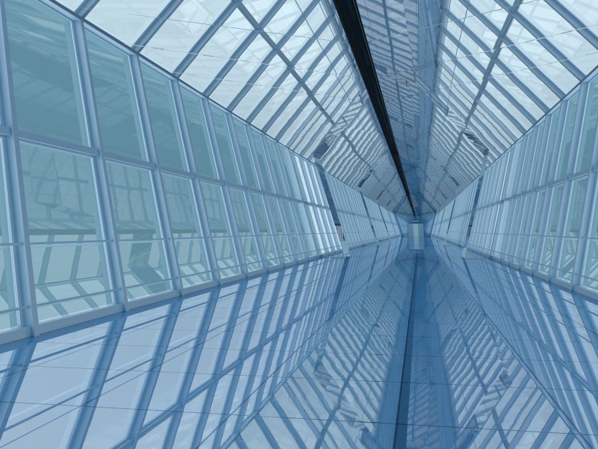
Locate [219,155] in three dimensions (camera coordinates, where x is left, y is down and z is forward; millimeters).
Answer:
(2070, -1747, 14793)

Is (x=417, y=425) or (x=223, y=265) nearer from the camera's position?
(x=417, y=425)

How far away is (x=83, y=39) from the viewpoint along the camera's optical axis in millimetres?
8956

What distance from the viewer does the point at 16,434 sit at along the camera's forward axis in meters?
3.66

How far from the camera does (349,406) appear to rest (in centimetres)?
413

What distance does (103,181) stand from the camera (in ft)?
29.0

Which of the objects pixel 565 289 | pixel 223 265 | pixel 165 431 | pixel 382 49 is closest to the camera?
pixel 165 431

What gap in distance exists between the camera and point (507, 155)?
23.3m

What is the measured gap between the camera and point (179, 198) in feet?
106

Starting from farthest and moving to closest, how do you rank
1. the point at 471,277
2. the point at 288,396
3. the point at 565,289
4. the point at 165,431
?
the point at 471,277
the point at 565,289
the point at 288,396
the point at 165,431

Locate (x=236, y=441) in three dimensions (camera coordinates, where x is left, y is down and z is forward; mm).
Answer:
(331, 1101, 3524)

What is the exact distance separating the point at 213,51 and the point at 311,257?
14.3 m

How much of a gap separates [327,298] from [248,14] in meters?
5.07

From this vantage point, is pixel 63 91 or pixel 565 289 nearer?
pixel 565 289

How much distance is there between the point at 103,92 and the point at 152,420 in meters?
39.1

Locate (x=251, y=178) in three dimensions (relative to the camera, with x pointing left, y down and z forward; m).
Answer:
(2.70, -2.58, 32.98)

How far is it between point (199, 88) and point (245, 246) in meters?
17.2

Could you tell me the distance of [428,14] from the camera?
676 centimetres

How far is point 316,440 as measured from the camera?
3.52 metres

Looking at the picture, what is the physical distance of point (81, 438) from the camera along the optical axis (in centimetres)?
359

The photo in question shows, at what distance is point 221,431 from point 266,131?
17019mm

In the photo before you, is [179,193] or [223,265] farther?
[179,193]

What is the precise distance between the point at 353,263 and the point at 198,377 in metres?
15.6
